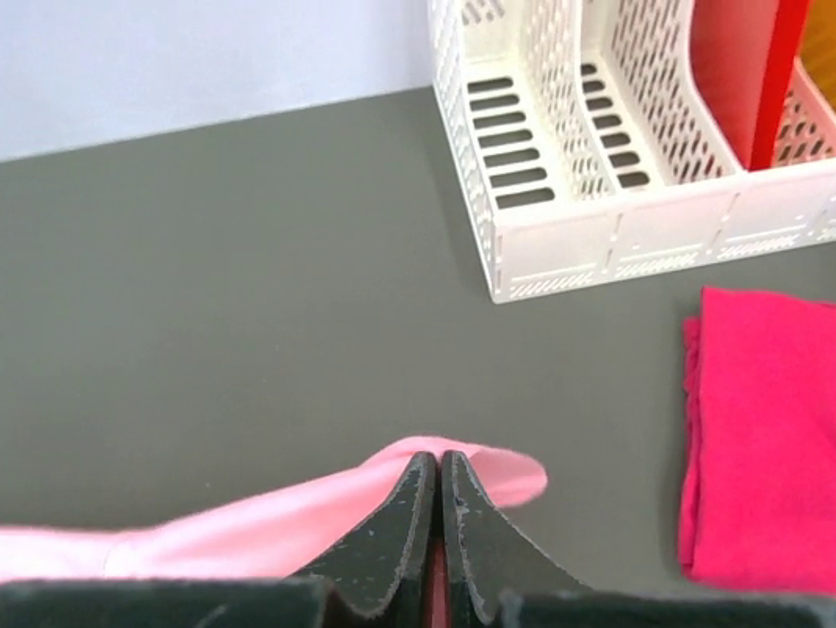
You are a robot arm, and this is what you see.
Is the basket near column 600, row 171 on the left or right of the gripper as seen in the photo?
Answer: Right.
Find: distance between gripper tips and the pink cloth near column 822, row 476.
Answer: 299 mm.
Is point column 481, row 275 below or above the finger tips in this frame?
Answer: Above.
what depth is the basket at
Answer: 413 mm.
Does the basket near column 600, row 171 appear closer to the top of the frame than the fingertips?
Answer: Yes.
